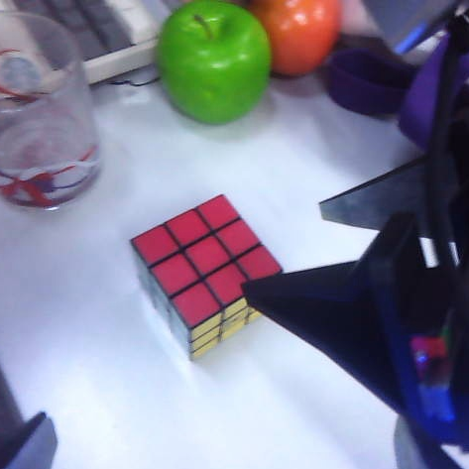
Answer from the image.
1. How far do the arm's fingertips sit from the cube in inches? Leave out the unit.
5.4
